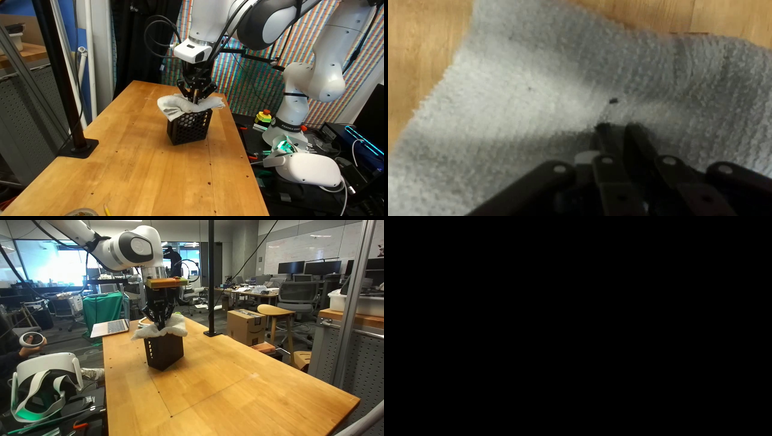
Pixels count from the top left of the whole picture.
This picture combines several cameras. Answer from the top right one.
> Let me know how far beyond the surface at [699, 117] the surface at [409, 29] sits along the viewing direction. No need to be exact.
Behind the surface at [699, 117], at a greater camera distance, sits the surface at [409, 29], by 12 cm.
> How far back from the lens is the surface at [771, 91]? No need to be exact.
The depth of the surface at [771, 91] is 16 cm.
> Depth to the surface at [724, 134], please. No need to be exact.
The camera depth at the surface at [724, 134] is 16 cm.
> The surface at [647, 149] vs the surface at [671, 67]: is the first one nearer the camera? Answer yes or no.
Yes.
